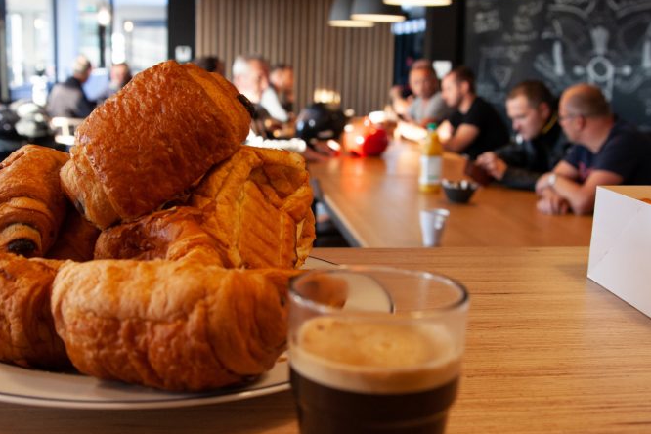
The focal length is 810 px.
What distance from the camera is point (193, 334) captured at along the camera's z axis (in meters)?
0.63

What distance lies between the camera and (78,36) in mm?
12815

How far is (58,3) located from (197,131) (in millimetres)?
12752

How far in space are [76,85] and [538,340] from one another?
8.70 m

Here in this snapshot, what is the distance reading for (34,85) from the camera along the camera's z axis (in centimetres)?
1294

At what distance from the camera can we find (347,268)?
59cm

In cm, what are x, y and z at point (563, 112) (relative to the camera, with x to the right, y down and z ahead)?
(118, -51, 402)

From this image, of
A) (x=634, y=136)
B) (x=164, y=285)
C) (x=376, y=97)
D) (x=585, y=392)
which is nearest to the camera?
(x=164, y=285)

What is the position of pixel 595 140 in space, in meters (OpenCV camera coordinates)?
(1.32, -0.38, 3.99)

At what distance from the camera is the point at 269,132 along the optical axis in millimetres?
5300

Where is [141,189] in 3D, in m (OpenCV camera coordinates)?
(-0.20, -0.03, 0.90)

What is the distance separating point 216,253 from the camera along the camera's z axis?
797mm

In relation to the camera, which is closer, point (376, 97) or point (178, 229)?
point (178, 229)

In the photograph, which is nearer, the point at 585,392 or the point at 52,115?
the point at 585,392

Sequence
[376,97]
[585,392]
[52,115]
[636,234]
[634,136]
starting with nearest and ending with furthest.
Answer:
[585,392] → [636,234] → [634,136] → [52,115] → [376,97]

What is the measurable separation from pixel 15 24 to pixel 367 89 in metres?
5.66

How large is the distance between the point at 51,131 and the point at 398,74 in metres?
10.6

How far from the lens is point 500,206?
345 cm

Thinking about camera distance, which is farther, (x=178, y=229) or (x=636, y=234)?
(x=636, y=234)

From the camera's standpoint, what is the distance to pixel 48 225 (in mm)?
927

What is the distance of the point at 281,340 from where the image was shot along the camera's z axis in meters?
0.66

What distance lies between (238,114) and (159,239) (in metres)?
0.21

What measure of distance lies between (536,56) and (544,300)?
11.1m
